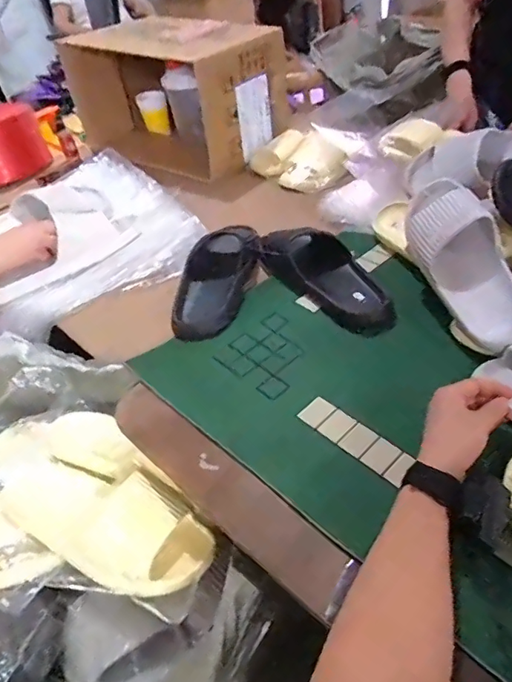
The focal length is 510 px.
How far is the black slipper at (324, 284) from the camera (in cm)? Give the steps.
Edge pixels: (269, 233), (393, 326)
Real span across the line of sight ≈ 23.3 cm
Span in pixels = √((393 - 269)² + (326 - 233)²) = 155 px
Distance = focal length × real span / span in pixels = 510 × 23.3 / 155 = 76.7 cm
